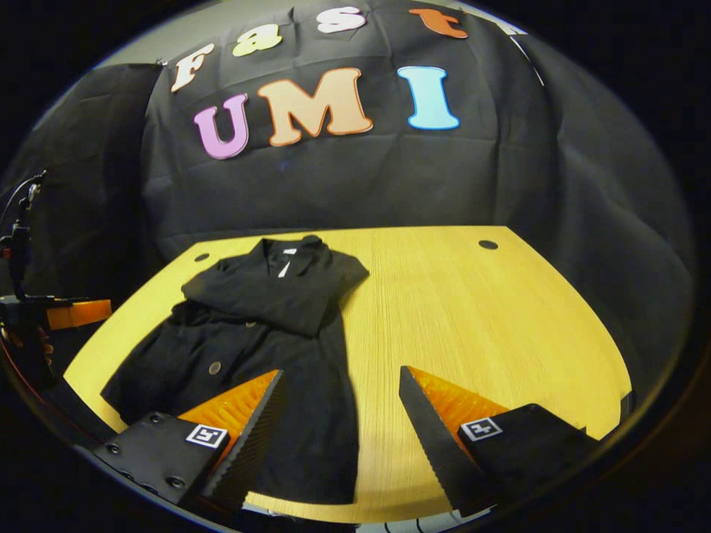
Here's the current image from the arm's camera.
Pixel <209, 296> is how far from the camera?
The camera is 37.6 cm from pixel <209, 296>.
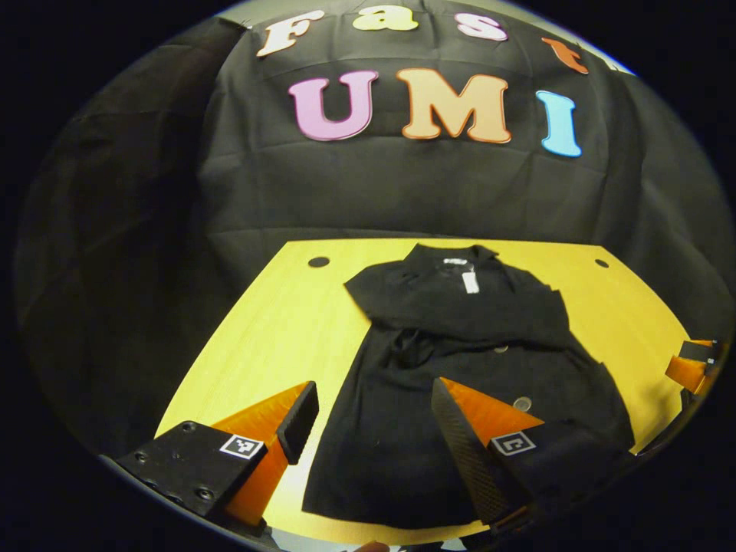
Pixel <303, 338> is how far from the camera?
The camera is 34.2 cm from pixel <303, 338>.
